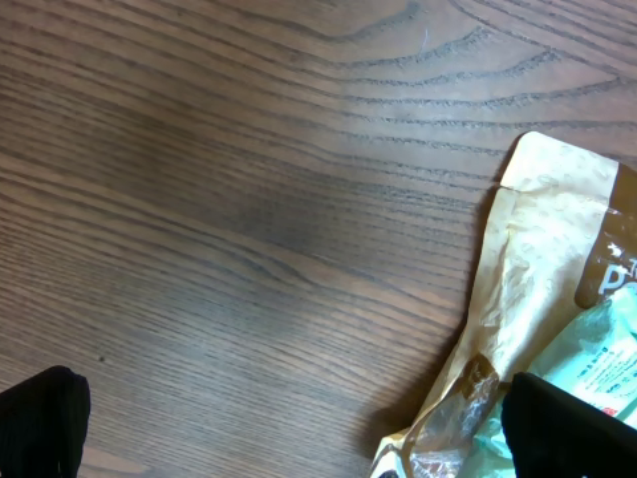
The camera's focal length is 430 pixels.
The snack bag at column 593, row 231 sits 169 mm from the gripper's fingertips.
